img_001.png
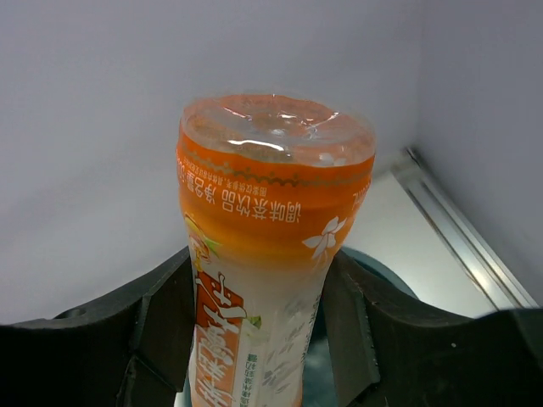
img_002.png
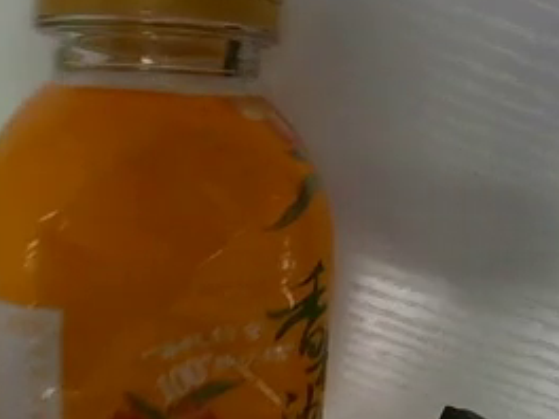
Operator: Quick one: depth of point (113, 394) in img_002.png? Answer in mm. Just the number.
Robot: 121
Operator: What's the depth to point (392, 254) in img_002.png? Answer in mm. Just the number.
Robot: 172
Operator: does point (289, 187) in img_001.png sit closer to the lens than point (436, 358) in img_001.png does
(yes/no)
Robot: No
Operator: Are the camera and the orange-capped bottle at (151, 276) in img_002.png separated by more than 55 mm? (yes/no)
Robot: Yes
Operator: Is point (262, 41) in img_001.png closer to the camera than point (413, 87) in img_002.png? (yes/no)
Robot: No
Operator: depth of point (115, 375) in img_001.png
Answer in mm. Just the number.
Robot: 66
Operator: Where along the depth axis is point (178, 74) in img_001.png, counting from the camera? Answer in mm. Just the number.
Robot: 389
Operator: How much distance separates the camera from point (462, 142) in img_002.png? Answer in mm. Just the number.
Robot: 162
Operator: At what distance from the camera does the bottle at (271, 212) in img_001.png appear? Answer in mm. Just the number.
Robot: 93
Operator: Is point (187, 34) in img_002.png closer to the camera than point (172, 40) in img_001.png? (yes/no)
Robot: Yes
